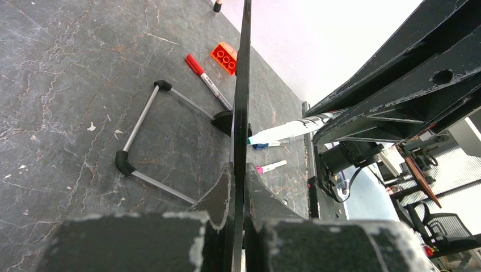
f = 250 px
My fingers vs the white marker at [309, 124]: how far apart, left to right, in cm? My estimate is 4.4 cm to the right.
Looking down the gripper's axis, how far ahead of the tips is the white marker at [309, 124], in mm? Roughly 26 mm.
